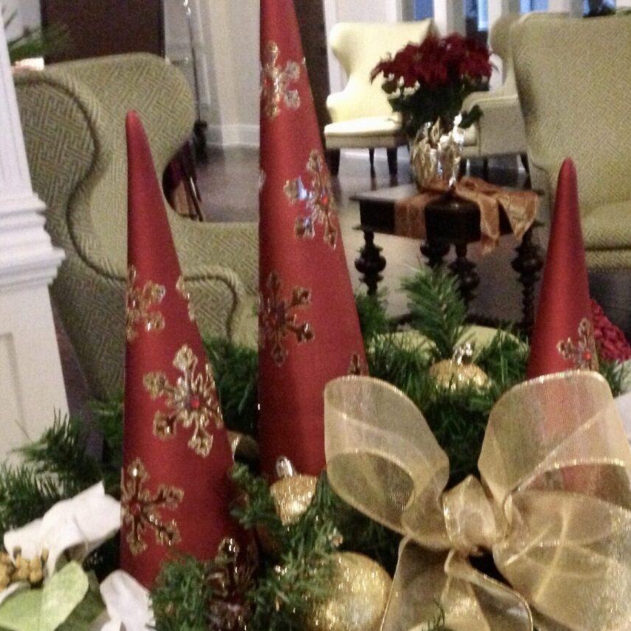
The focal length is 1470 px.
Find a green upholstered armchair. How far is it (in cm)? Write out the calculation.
Position in the image: (98, 204)
Edges: (75, 61), (119, 389)
Size in the image = √((119 − 75)² + (389 − 61)²) = 331 px
True size ≈ 85.6 cm
Depth = focal length × true size / size in the image = 1470 × 85.6 / 331 = 380.2 cm
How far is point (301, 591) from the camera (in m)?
2.19
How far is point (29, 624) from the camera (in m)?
2.18
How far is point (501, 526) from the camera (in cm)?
224.2
